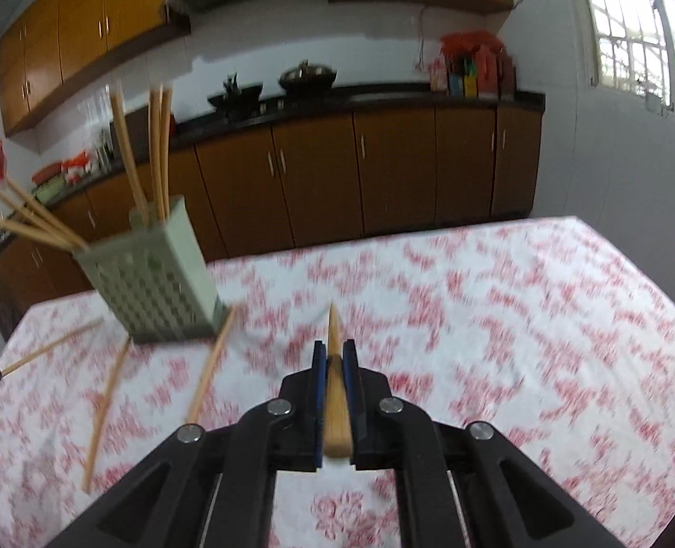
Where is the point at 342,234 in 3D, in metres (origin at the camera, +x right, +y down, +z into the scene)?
(0.028, -0.209, 1.539)

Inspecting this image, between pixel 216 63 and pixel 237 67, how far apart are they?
0.464 feet

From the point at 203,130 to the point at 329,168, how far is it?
2.310ft

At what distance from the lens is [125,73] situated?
1209 mm

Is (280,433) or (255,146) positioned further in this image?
(255,146)

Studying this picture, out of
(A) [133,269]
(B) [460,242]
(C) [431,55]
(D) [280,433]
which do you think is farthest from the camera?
(C) [431,55]

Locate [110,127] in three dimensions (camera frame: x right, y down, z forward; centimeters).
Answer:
(-155.3, -101.4, 136.2)

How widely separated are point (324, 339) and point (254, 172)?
1.200m

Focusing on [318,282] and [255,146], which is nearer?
[318,282]

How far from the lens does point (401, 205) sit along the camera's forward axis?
148.1 centimetres

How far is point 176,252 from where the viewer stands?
230mm

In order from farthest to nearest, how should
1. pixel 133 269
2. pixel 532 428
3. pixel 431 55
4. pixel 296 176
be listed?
pixel 431 55, pixel 296 176, pixel 133 269, pixel 532 428

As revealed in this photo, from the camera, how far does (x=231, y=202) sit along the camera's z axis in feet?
4.417

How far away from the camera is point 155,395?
23.0cm

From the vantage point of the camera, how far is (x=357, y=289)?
0.337 m

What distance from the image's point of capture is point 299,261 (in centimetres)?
39.6

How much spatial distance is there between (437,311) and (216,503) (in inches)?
11.09

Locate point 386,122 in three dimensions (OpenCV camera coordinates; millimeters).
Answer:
(228, -707, 1225)

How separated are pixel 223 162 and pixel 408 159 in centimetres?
88.9

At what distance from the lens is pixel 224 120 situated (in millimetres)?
1363

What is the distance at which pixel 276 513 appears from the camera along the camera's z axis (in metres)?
0.146

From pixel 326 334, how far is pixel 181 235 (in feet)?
0.552
